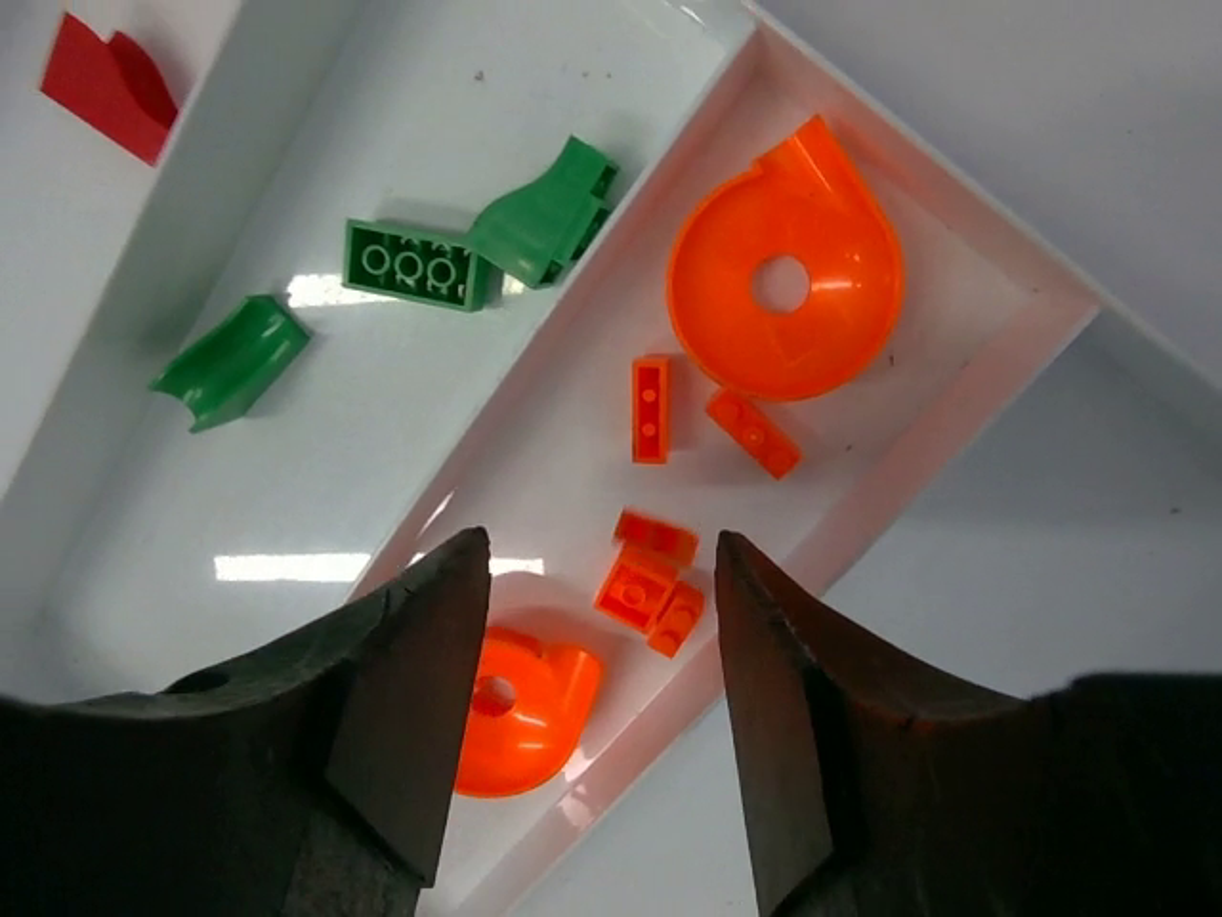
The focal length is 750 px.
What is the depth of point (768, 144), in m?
0.163
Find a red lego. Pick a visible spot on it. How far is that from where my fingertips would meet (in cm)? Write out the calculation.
Where the fingertips would meet: at (599, 548), depth: about 14.9 cm
Red lego: at (111, 86), depth: about 17.0 cm
Forward = object depth - fingertip depth = 17.0 - 14.9 = 2.1 cm
Right of the fingertips: about -11.3 cm
Down from the fingertips: about -10.3 cm
Total distance = sqrt(forward^2 + right^2 + down^2) = sqrt(2.1^2 + (-11.3)^2 + (-10.3)^2) = 15.4 cm
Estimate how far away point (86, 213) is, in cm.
19.2
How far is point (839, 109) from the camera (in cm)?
14.5
